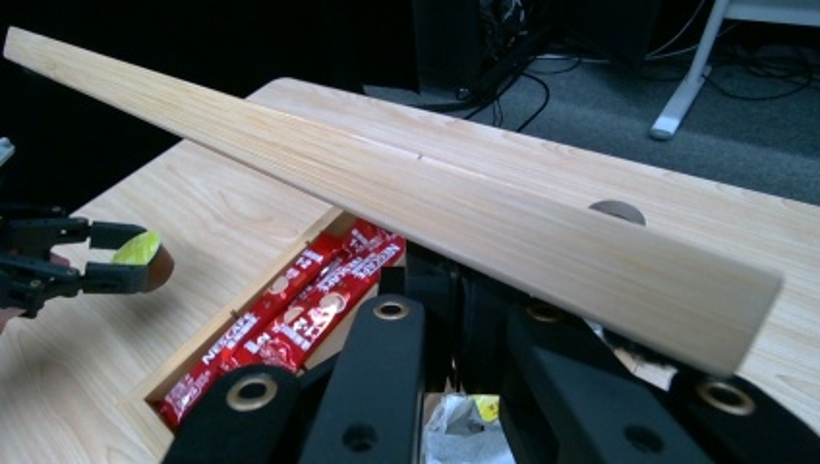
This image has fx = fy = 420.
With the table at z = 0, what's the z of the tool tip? 203 millimetres.
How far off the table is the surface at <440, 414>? 66 millimetres.
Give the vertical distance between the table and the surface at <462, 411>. 62 millimetres.
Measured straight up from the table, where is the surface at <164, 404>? 67 millimetres.
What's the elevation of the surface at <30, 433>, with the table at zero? 0 millimetres.
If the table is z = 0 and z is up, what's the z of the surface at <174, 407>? 70 millimetres.
